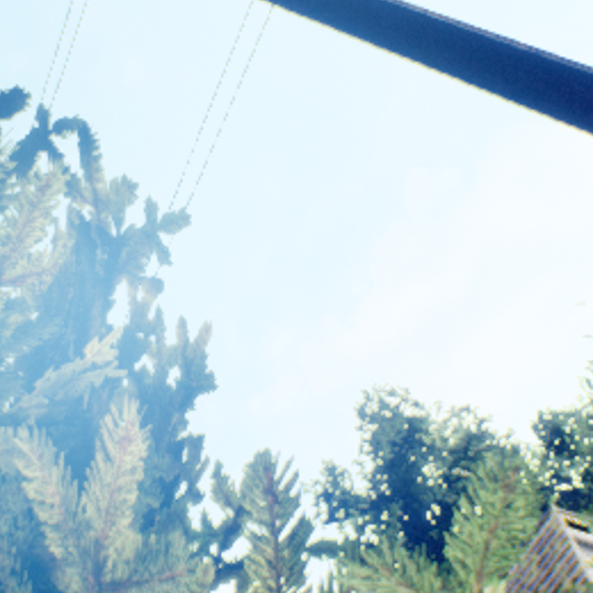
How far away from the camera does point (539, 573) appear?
25480 mm

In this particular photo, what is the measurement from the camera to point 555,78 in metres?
2.81

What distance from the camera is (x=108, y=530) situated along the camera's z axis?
1331 millimetres

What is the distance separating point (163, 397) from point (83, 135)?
3.88ft

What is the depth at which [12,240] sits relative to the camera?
2.00 meters

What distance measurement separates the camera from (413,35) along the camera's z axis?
10.2ft

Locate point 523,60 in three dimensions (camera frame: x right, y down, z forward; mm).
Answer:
(808, -882, 2880)

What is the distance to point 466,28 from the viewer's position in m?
3.04

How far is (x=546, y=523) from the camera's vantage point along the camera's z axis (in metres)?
26.3

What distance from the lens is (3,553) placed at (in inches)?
52.6

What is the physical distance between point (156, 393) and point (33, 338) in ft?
3.65

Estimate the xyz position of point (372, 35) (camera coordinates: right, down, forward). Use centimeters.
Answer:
(31, -114, 325)

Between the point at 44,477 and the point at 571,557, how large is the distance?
25660 millimetres

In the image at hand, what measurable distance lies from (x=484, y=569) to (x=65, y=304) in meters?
2.76

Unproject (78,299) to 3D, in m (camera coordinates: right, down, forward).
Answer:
(-0.86, 0.01, 2.74)

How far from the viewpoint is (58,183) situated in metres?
2.03
